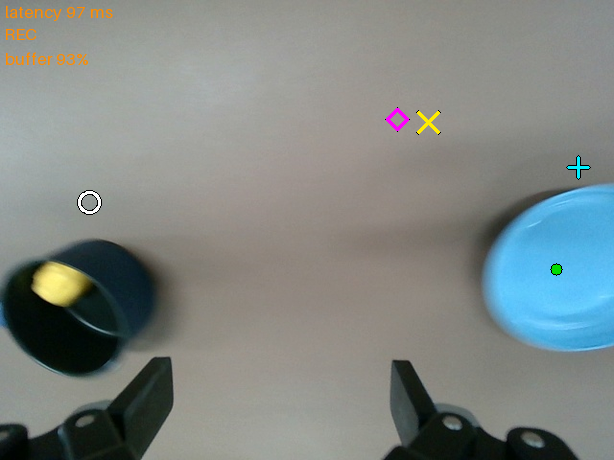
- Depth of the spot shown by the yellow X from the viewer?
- 40.1 cm.
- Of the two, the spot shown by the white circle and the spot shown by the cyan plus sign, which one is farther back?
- The spot shown by the white circle.
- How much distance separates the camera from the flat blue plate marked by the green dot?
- 42.9 cm.
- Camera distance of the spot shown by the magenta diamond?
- 40.4 cm.
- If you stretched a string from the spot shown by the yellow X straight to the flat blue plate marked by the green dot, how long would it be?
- 23.0 cm.
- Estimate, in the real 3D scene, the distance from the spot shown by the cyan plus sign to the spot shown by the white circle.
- 59.2 cm.
